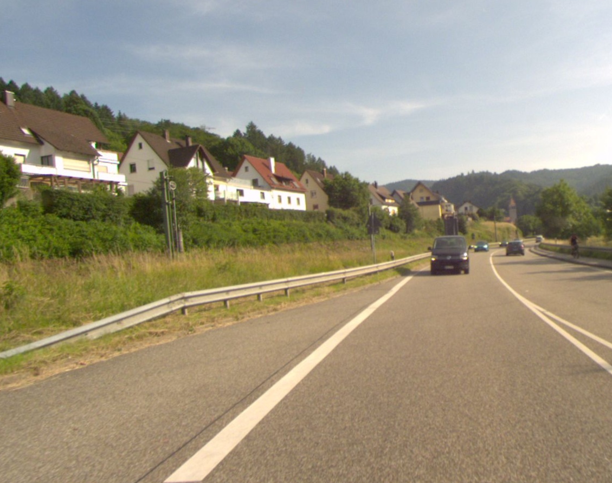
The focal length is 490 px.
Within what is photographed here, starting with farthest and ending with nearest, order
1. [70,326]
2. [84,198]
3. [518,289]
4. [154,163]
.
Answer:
[154,163], [84,198], [518,289], [70,326]

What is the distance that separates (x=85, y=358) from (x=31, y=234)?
101 feet

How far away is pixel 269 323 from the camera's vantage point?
11.8 metres

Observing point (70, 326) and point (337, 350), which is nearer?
point (337, 350)

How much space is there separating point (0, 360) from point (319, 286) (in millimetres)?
11605

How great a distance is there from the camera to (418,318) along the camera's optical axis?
420 inches

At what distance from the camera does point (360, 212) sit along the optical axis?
79.3m

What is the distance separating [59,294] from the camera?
1322 centimetres

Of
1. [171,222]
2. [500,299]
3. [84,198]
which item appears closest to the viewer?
[500,299]

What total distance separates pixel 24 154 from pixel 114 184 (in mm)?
7537

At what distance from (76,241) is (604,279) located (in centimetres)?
3373

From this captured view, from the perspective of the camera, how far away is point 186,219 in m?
46.3

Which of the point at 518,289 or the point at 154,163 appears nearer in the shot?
the point at 518,289

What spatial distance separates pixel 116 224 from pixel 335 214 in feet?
119

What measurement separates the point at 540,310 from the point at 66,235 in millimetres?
34637

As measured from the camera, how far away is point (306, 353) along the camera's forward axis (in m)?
8.10

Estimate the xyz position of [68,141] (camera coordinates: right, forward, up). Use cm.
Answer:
(-2176, 5618, 971)

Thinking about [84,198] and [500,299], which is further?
[84,198]

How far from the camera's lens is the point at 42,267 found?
114 feet

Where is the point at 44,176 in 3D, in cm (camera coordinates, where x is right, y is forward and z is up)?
(-2124, 5031, 556)

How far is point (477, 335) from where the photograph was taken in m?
8.42

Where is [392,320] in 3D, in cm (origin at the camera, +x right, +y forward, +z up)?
(202, 1077, -175)

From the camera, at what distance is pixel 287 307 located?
13.7 meters
